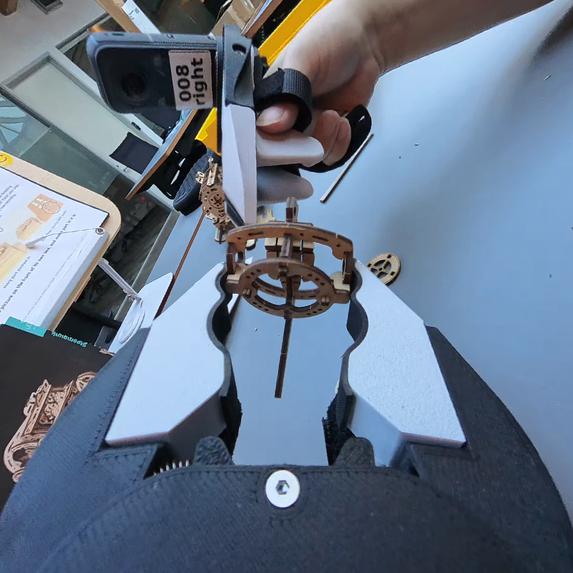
<question>Which object, point (509, 267) or point (450, 100), has more distance to the camera?</question>
<answer>point (450, 100)</answer>
<question>Is point (68, 90) more than 1000 centimeters from where the picture was taken? Answer yes or no.</question>
<answer>no</answer>
<question>Camera-to-point (42, 319) range, in centimeters?</question>
<answer>37.9</answer>
<question>Judging from the image, how far is point (68, 90) from point (0, 97), in centimeters?</question>
<answer>88.0</answer>
<question>Depth reading at point (333, 86), in centimeters?</question>
<answer>20.7</answer>
<question>please estimate depth for point (539, 451)
In centimeters, please.</question>
<answer>11.6</answer>
<question>what is distance of point (0, 97) to the camera
In centimeters, please.</question>
<answer>366.5</answer>
